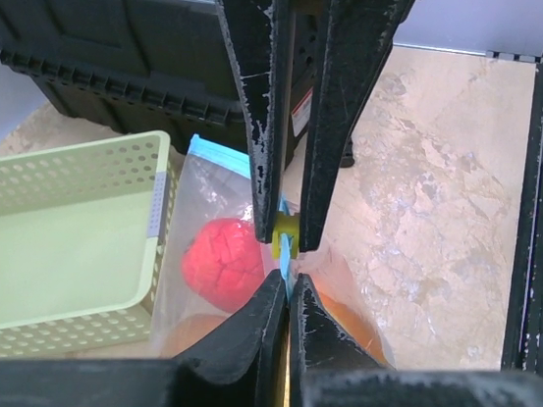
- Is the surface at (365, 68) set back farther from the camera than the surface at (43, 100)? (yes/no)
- No
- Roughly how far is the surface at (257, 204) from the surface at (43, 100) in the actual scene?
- About 71.2 centimetres
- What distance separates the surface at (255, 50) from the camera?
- About 9.8 centimetres
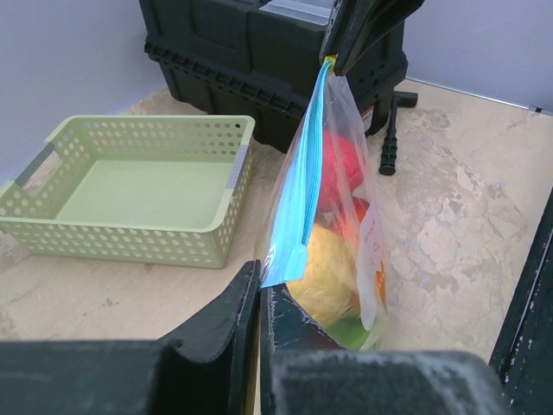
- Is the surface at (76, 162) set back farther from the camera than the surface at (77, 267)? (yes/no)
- Yes
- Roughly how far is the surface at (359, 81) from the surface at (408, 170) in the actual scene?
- About 15.2 centimetres
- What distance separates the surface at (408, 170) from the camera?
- About 53.8 centimetres
